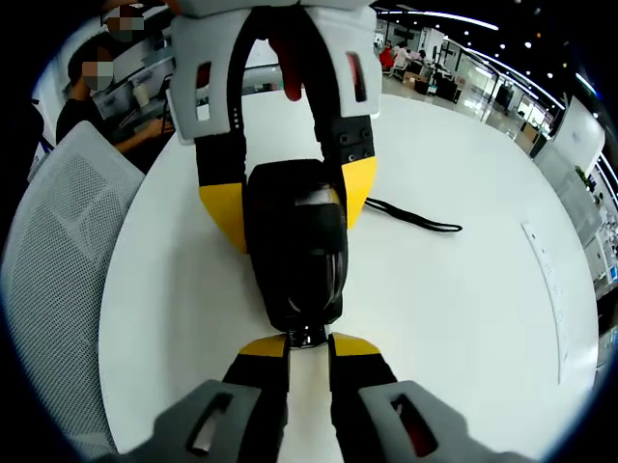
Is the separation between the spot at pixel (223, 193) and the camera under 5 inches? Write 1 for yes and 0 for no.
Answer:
1
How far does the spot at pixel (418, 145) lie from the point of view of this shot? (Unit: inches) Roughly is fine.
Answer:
11 inches
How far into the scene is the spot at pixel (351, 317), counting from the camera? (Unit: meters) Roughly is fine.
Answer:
0.14 meters
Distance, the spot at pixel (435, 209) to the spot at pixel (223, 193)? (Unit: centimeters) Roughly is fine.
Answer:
21 centimeters
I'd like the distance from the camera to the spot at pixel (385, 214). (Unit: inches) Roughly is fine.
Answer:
7 inches
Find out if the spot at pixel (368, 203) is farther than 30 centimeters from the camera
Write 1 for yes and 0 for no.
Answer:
0
